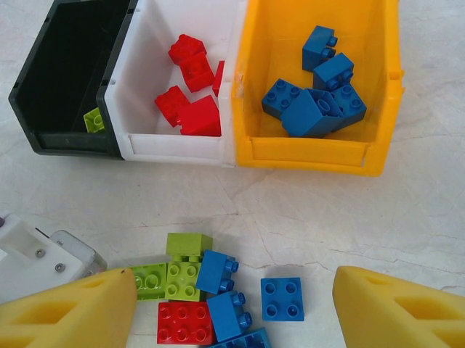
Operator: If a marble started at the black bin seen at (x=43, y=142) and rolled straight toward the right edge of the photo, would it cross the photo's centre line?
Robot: yes
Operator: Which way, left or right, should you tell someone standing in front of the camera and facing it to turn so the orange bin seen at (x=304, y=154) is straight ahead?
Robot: left
